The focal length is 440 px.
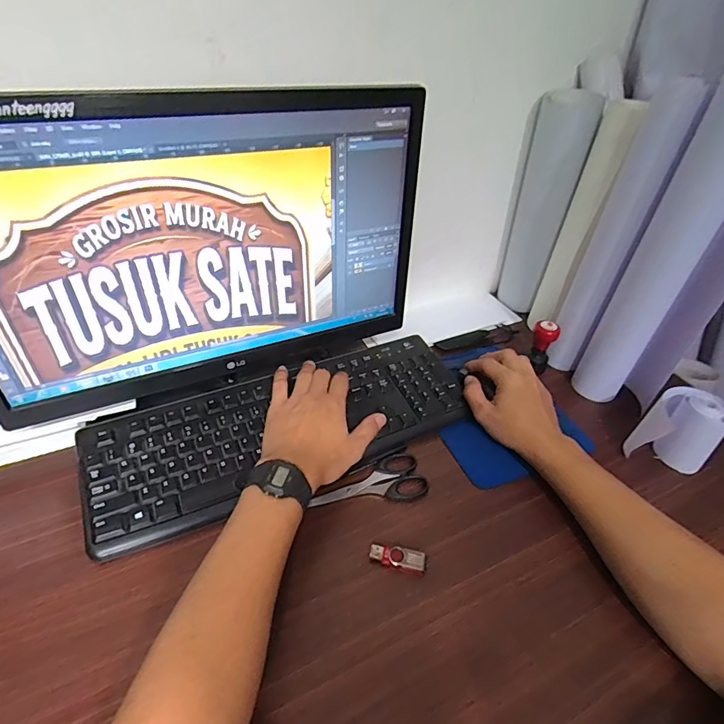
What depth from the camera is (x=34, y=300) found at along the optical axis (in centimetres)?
37.0

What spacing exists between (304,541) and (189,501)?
0.121 m

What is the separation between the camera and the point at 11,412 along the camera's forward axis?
16.21 inches

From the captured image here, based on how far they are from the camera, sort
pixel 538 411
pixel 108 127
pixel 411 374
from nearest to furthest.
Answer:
pixel 108 127 < pixel 538 411 < pixel 411 374

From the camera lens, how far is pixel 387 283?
0.536m

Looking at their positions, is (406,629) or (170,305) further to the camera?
(170,305)

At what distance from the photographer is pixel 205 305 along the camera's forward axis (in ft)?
1.452

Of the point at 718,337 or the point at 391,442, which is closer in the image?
the point at 391,442

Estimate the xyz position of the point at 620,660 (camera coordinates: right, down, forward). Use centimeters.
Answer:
(21.2, 24.5, 36.3)

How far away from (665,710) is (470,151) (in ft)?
2.330

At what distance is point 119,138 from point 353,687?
459 mm

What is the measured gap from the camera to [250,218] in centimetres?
41.4

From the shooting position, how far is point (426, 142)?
76.3 centimetres

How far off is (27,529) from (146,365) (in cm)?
19.3

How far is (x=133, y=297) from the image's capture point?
40.5 cm

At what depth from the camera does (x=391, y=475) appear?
0.490 meters

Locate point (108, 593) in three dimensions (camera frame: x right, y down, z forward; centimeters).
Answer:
(-22.0, 20.1, 38.3)

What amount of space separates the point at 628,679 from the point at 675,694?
3.6 centimetres

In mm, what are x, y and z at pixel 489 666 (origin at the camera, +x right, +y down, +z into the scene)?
(103, 246, 358)

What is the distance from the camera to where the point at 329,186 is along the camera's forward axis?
1.421ft

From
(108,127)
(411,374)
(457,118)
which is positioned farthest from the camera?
(457,118)

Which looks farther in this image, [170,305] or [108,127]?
[170,305]

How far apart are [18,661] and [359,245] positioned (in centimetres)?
46.7
